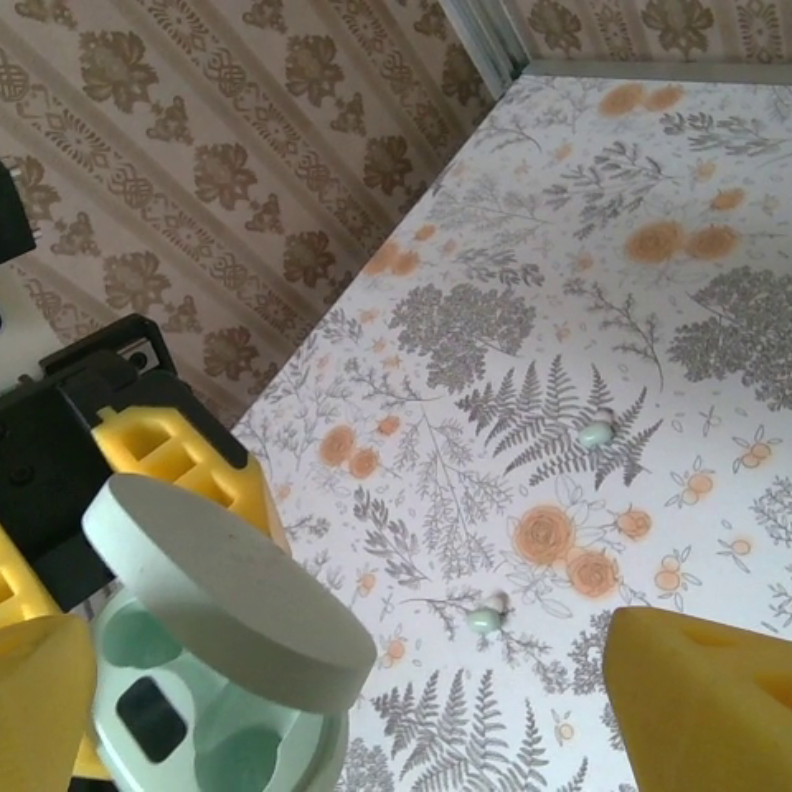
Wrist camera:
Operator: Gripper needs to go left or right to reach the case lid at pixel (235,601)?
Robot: left
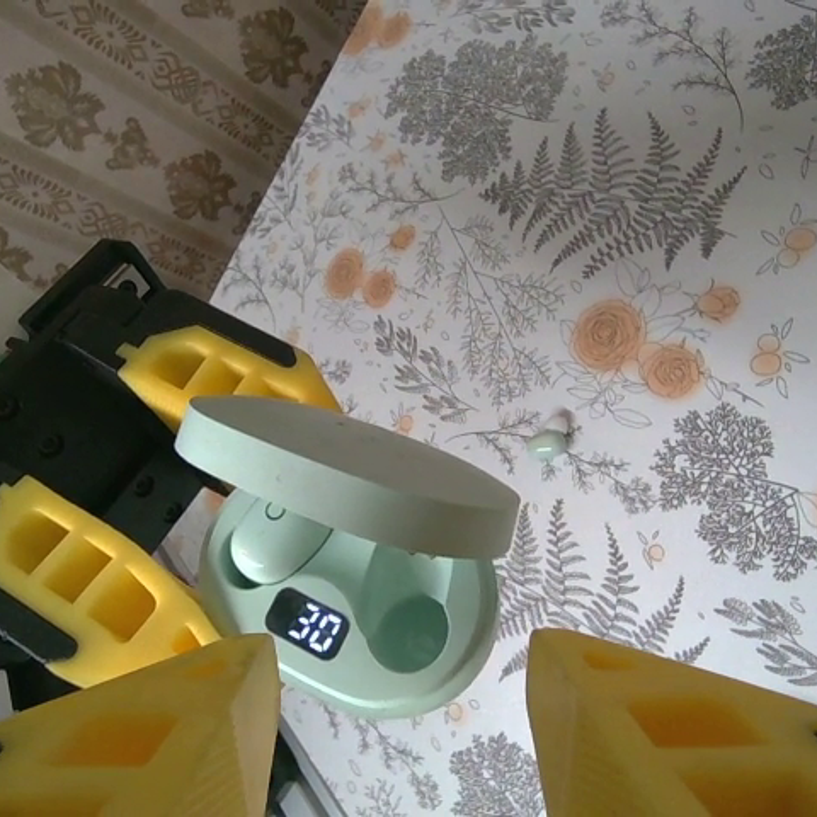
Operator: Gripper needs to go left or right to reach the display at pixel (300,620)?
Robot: left
